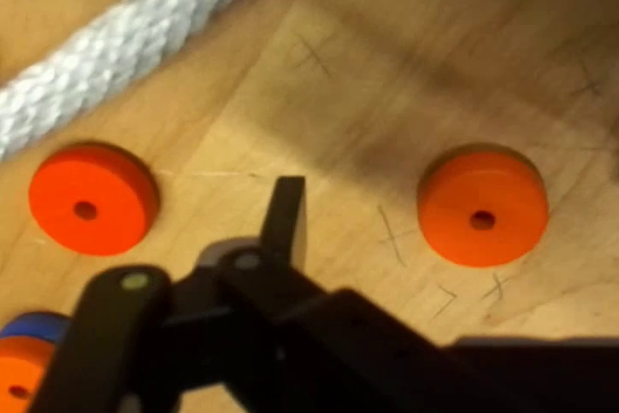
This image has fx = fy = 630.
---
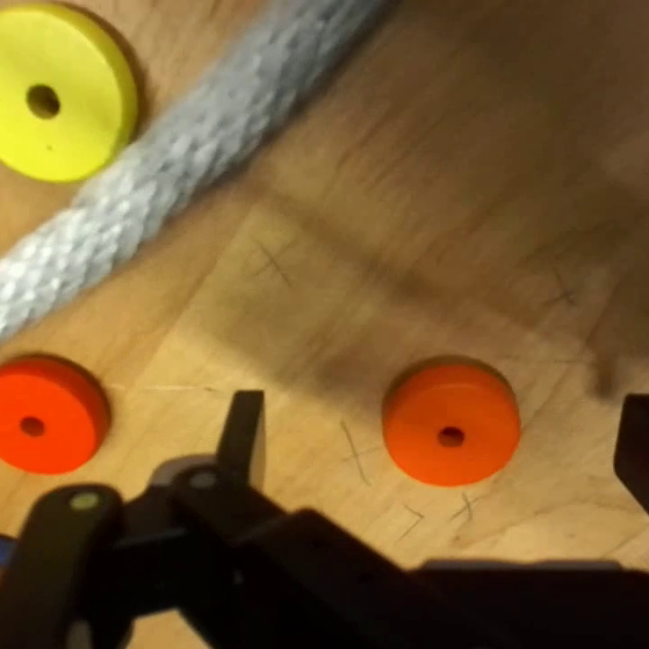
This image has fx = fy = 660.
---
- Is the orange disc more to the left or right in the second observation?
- right
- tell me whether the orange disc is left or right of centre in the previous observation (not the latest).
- right
